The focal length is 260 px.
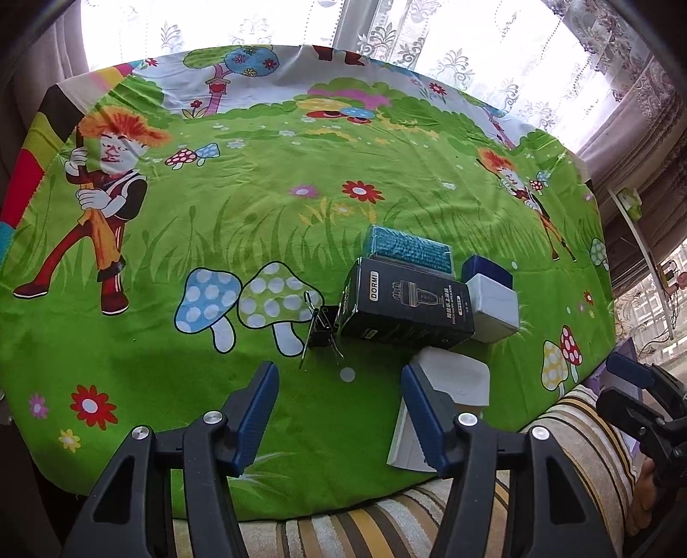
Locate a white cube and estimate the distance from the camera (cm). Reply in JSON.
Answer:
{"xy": [494, 311], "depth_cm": 16.7}

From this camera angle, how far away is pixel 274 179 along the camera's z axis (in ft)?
0.752

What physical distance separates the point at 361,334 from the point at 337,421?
0.188ft

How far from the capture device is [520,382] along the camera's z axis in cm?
19.3

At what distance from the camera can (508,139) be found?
0.443 m

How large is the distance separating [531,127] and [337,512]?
0.751 m

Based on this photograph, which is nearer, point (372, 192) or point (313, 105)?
point (372, 192)

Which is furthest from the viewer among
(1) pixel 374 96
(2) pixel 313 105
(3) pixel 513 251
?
(1) pixel 374 96

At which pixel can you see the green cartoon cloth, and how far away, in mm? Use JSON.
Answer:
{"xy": [266, 206], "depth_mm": 212}

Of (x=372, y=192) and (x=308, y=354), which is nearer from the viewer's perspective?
(x=308, y=354)

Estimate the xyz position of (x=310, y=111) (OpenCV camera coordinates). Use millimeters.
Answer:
(-41, -267, 313)

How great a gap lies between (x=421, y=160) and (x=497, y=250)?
6.03 inches

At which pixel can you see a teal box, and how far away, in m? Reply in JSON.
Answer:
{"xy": [408, 249], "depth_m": 0.187}

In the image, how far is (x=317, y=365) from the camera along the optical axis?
0.164 meters

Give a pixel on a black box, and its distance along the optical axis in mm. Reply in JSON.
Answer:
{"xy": [406, 307], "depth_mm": 151}

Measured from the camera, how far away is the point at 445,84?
1.415ft

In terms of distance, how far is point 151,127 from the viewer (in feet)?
0.732

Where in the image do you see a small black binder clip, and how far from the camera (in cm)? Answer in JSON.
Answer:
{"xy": [320, 331], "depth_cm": 15.4}

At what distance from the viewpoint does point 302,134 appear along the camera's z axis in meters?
0.276

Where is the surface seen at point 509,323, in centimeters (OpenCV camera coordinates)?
(12.6, 2.0, 16.6)

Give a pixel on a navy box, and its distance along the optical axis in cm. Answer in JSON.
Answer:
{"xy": [490, 268], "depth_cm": 20.7}

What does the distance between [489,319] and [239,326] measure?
173mm

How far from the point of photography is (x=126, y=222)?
175 mm
